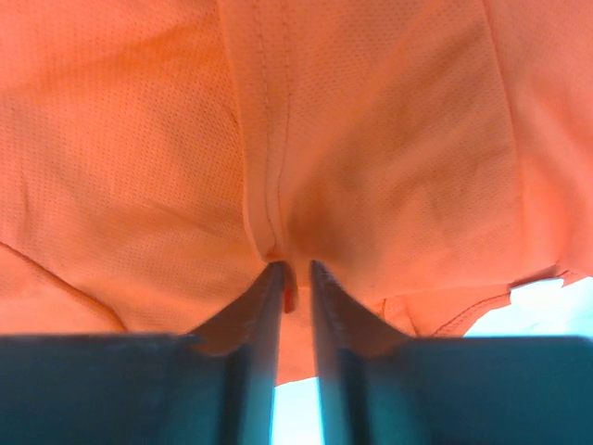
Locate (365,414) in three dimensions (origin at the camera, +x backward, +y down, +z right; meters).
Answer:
(-0.046, 0.024, 0.009)

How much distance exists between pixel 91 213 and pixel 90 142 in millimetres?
28

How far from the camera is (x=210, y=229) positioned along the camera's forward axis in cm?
14.2

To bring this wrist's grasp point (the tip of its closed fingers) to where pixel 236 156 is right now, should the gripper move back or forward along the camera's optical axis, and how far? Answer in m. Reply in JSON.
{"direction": "back", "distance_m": 0.023}

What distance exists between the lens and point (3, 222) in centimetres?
12.6

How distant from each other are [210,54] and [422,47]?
0.066 meters

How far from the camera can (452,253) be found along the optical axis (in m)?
0.161

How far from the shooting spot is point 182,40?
10.2 centimetres

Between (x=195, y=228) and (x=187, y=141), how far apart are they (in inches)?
1.40

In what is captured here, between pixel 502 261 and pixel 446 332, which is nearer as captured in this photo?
pixel 502 261

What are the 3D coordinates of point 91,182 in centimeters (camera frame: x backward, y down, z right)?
(-12.5, -1.6, -7.2)

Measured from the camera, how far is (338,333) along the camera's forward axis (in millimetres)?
78

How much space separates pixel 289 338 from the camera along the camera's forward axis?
187 millimetres

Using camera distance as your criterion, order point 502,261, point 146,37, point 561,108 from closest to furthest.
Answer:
point 146,37, point 561,108, point 502,261

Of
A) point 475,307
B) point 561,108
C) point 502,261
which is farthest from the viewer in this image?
point 475,307

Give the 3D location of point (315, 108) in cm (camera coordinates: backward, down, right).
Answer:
(-11.8, -3.9, 0.6)

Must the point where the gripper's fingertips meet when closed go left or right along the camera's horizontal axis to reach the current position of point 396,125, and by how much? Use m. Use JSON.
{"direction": "right", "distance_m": 0.037}

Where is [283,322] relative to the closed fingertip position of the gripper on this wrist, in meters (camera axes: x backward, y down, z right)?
(-0.030, 0.029, -0.006)

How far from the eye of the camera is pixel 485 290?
0.631 ft

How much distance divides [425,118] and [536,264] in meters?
0.110

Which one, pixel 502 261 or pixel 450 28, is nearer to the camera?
pixel 450 28

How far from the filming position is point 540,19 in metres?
0.114

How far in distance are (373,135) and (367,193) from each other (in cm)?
2.3

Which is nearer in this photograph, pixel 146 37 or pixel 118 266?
pixel 146 37

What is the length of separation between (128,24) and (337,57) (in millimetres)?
60

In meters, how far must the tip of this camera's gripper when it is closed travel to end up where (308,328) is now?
0.050

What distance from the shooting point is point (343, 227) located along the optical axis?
15.0cm
